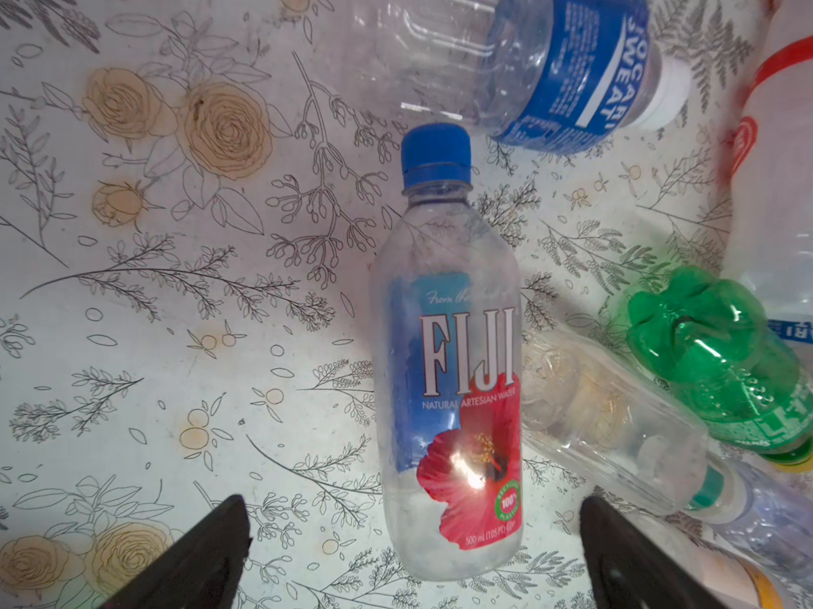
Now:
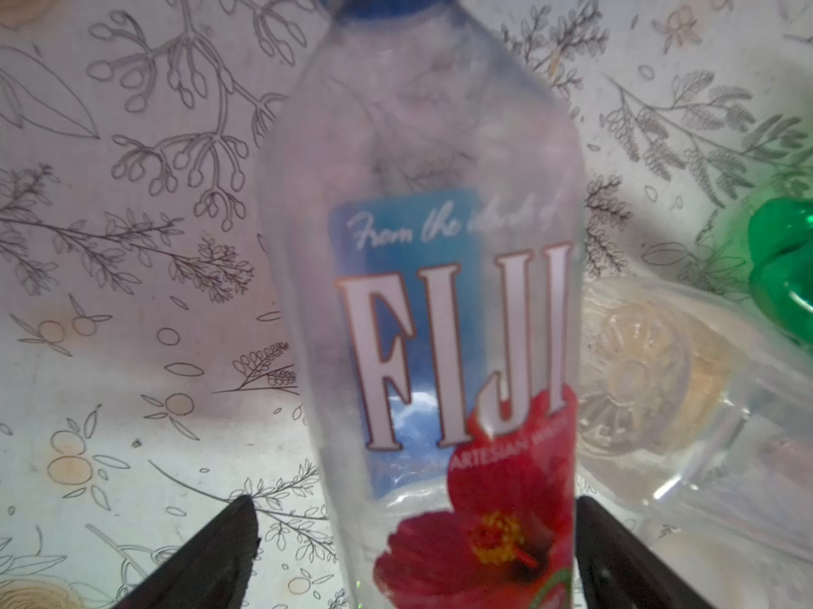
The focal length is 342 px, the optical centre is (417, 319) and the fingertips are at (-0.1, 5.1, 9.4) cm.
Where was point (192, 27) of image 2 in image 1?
[324, 184]
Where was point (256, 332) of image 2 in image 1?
[330, 351]
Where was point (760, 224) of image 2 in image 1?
[633, 306]
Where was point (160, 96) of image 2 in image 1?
[301, 215]
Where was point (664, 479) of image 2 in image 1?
[568, 441]
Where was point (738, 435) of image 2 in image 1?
[604, 417]
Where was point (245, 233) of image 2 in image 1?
[334, 291]
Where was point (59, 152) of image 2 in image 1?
[240, 240]
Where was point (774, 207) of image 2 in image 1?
[639, 296]
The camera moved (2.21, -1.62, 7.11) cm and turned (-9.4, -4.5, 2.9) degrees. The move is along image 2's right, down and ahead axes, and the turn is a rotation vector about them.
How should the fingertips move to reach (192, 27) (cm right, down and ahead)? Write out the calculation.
Match in image 1: (324, 184)
Lens distortion: small
Without the rotation = (324, 184) rotated by (9.4, 4.5, -2.9) degrees = (337, 122)
Shift in x = 337 - 192 = 145 px
Pixels from centre = 337 - 417 = -80 px
Depth = (focal length × move right - pixels from centre × move ahead) / shift = (342 × 2.21 - (-80) × 7.11) / 145 = (755.82 - (-568.8)) / 145 = 1324.62 / 145 = 9.1 cm
Right of the camera ≈ -6.0 cm
Down from the camera ≈ -7.3 cm
From the fingertips = (right, down, depth) - fingertips = (-6.0, -7.3, 9.1) - (-0.1, 5.1, 9.4) = (-5.9, -12.4, -0.3) cm
Between the fingers? no
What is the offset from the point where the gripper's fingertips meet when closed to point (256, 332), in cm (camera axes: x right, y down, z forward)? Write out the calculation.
Match in image 1: (330, 351)
Lens distortion: small
Without the rotation = (330, 351) rotated by (9.4, 4.5, -2.9) degrees = (359, 298)
Shift in x = 359 - 256 = 103 px
Pixels from centre = 359 - 417 = -58 px
Depth = (focal length × move right - pixels from centre × move ahead) / shift = (342 × 2.21 - (-58) × 7.11) / 103 = (755.82 - (-412.38)) / 103 = 1168.2 / 103 = 11.3 cm
Right of the camera = (x - centre x) × depth / focal length = (256 - 417) × 11.3 / 342 = -5.3 cm
Down from the camera = (y - centre y) × depth / focal length = (332 - 319) × 11.3 / 342 = 0.4 cm
From the fingertips = (right, down, depth) - fingertips = (-5.3, 0.4, 11.3) - (-0.1, 5.1, 9.4) = (-5.2, -4.7, 1.9) cm
Between the fingers? no
